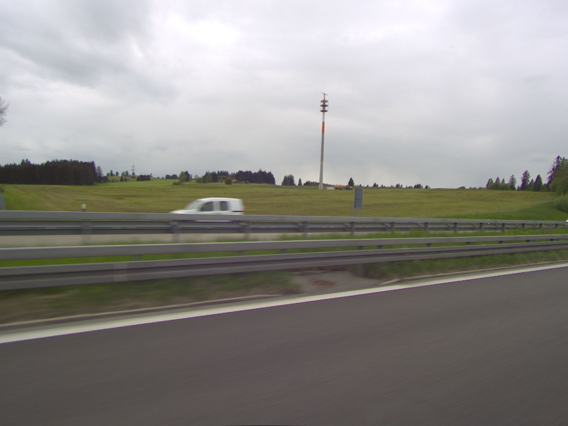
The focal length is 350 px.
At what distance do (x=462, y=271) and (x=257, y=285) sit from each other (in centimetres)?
653

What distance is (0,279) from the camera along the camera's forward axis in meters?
4.57

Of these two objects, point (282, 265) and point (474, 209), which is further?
point (474, 209)

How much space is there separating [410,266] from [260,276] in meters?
4.30

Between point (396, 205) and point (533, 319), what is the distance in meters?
76.6

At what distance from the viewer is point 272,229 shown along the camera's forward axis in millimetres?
10487

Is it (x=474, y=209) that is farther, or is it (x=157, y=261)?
(x=474, y=209)

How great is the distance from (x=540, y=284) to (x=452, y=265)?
1.95 m

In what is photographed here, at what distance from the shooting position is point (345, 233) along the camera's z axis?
11.6 metres

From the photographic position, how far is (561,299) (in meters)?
6.95

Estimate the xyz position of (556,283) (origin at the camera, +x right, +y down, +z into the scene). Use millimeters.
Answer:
(6606, 1638, 8852)

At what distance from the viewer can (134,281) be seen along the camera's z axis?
564cm

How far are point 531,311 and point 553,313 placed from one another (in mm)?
283

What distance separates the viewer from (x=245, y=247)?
6.90 metres

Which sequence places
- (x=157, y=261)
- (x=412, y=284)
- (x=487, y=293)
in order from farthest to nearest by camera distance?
(x=412, y=284), (x=487, y=293), (x=157, y=261)

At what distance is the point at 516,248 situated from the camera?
1247 cm

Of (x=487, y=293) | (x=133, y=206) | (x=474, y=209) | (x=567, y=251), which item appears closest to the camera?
(x=487, y=293)

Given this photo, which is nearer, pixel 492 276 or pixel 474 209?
pixel 492 276

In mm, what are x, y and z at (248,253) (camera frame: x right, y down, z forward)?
(-774, 833, 7446)

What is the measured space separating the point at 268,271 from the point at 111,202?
5298 cm

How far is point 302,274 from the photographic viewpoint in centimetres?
861

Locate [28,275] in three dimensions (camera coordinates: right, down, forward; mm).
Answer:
(-3629, 846, 4759)

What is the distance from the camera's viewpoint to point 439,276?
9283mm
